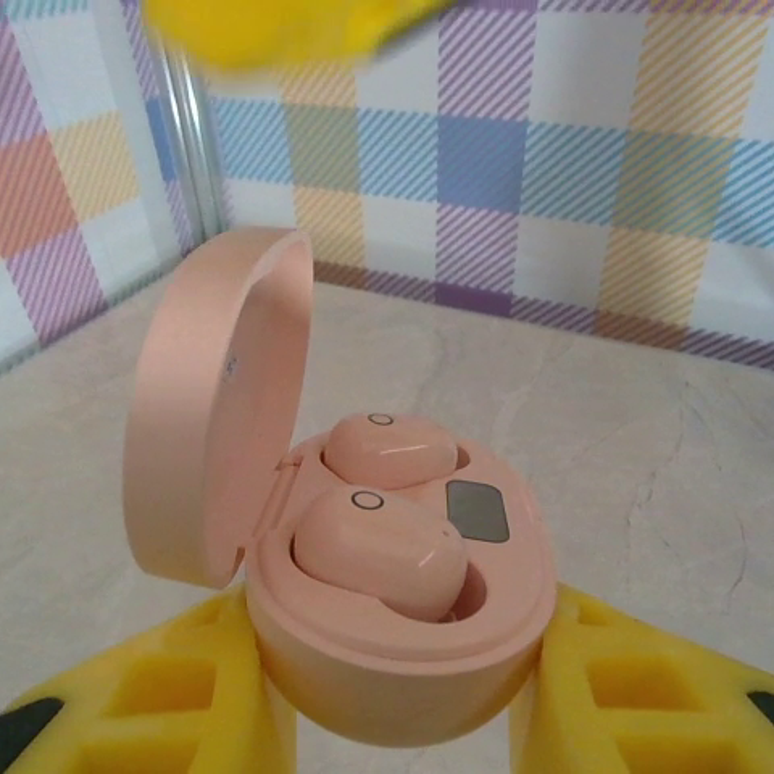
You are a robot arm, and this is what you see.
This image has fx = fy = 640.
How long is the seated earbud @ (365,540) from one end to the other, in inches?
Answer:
0.8 inches.
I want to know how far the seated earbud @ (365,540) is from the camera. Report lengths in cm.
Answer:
7.0 centimeters.
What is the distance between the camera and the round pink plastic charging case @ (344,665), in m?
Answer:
0.064 meters.
